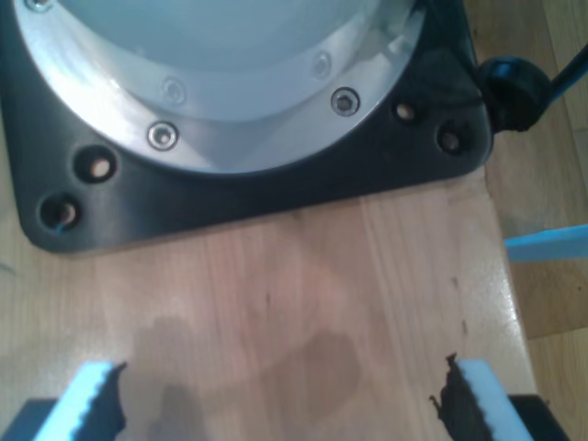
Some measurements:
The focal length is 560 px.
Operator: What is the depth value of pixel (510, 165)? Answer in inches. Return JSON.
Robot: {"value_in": 38}
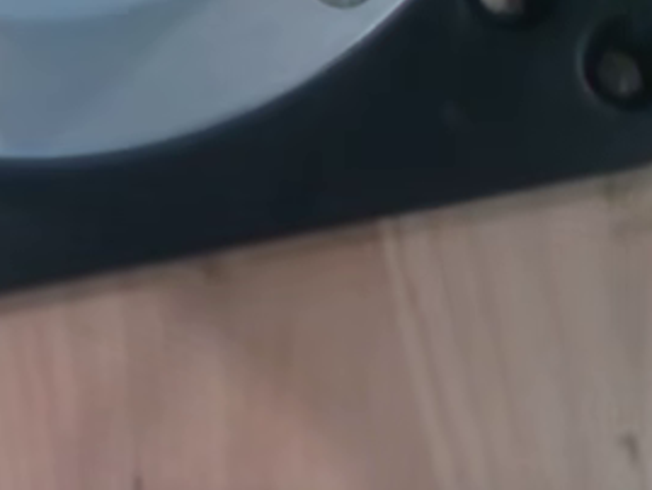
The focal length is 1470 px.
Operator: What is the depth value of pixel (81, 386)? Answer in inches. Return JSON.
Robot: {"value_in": 7}
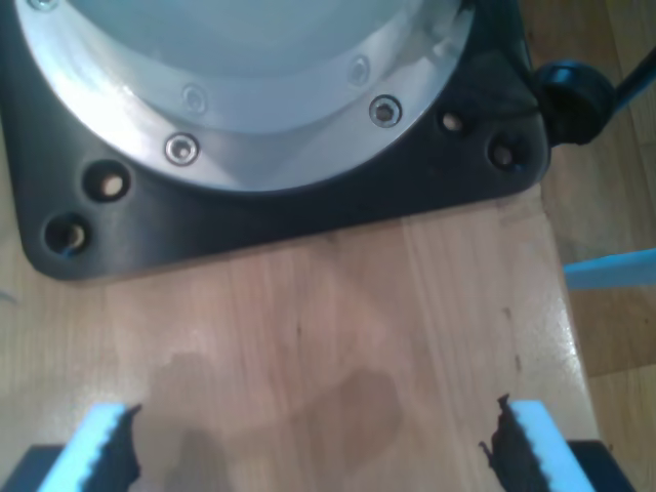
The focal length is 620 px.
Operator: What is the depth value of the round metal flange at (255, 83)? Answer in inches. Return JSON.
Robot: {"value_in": 4}
